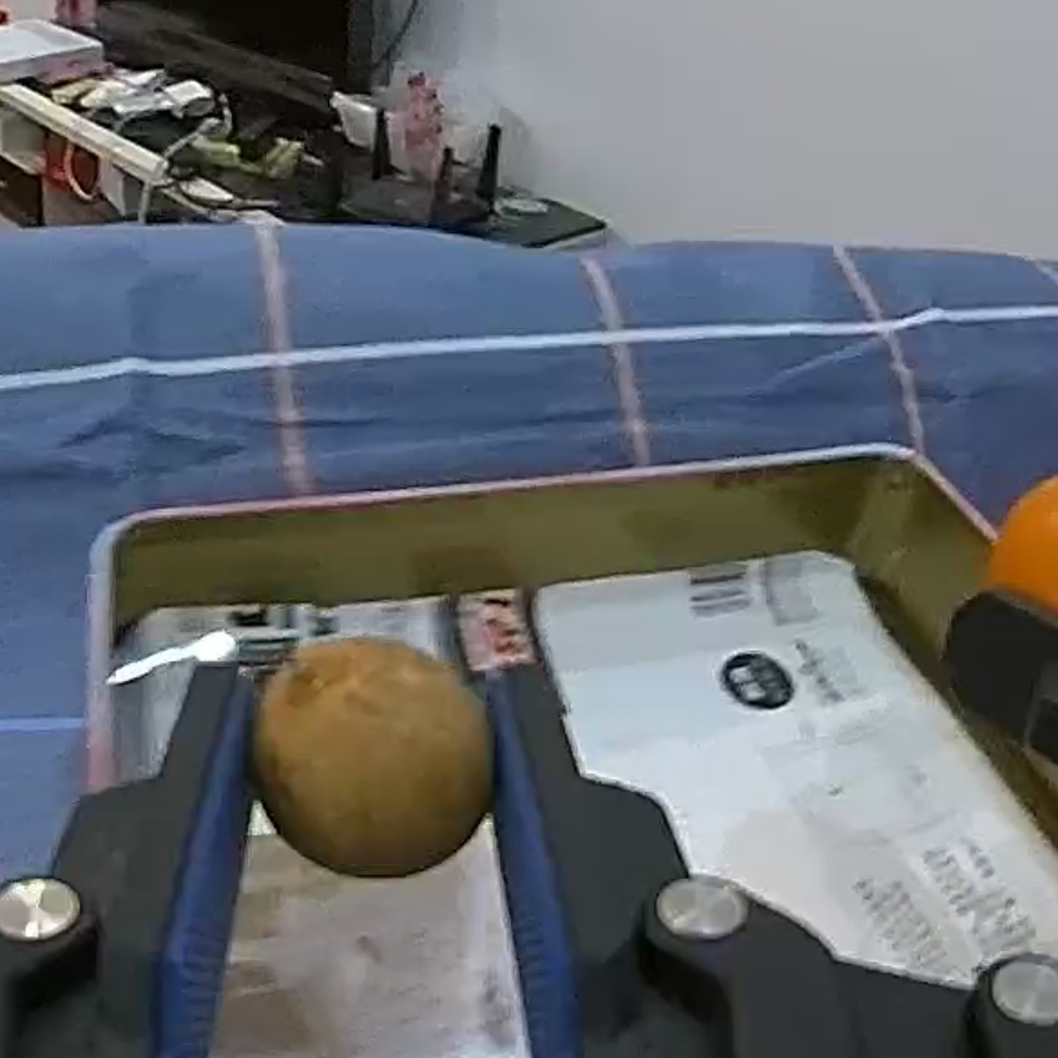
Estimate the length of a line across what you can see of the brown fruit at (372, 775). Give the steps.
Physical size: about 2.4 cm
Endpoints: (372, 638), (372, 879)
Size in pixels = 879 - 638 = 241 px
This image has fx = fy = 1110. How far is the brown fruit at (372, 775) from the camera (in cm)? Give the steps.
Distance from the camera = focal length * physical size / size in pixels = 1110 * 2.4 / 241 = 11.1 cm
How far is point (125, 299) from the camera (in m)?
0.286
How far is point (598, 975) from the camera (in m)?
0.072
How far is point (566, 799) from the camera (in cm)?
9.0
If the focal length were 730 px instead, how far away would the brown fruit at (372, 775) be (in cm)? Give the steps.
Distance from the camera = focal length * physical size / size in pixels = 730 * 2.4 / 241 = 7.3 cm
